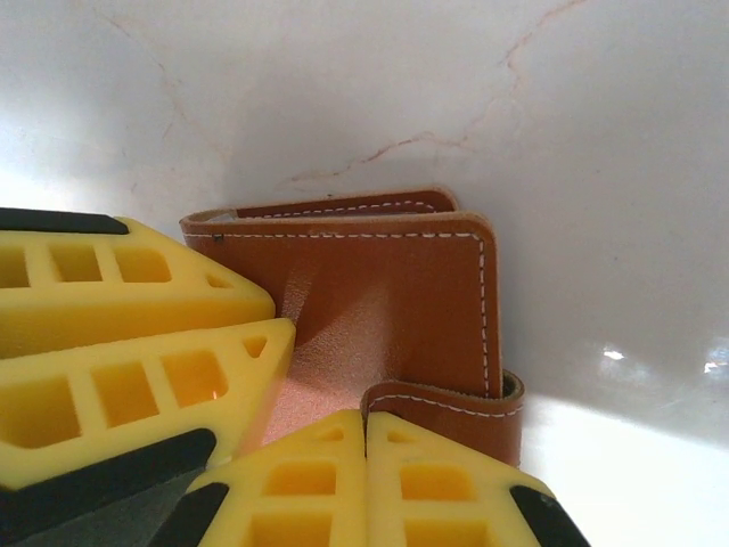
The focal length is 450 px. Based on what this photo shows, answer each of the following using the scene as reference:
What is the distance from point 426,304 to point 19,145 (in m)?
0.153

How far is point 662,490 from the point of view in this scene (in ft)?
0.317

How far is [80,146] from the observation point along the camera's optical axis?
138 millimetres

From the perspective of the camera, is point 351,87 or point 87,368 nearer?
point 87,368

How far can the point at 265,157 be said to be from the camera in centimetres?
11.0

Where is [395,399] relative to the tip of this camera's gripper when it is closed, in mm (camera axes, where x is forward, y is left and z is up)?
(2, -6, 7)

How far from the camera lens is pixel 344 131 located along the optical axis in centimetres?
9.8

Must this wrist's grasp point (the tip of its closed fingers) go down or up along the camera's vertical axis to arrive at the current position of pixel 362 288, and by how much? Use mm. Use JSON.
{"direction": "up", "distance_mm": 30}

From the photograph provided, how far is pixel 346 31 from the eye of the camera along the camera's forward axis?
0.295 feet

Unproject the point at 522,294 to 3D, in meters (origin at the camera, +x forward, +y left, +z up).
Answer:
(0.094, -0.034, -0.004)

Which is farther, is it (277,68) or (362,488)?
(277,68)

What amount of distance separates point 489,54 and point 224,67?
0.062 meters

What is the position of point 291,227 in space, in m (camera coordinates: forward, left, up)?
(0.095, 0.015, 0.010)

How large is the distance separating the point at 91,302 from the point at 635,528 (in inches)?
4.95

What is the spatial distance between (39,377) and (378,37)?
3.25 inches

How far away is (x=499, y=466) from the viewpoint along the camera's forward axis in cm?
6.9

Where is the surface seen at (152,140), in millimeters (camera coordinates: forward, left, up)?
(124, 59, 37)

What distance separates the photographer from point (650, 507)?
99 mm

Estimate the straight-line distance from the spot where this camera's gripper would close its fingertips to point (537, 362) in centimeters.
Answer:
4.0

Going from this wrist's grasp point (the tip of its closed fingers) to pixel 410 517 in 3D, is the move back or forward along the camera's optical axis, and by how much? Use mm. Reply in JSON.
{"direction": "back", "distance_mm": 36}

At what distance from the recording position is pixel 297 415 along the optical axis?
0.395 ft

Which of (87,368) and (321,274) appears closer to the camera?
(87,368)

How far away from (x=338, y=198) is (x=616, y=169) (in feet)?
0.182

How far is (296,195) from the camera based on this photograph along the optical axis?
110mm
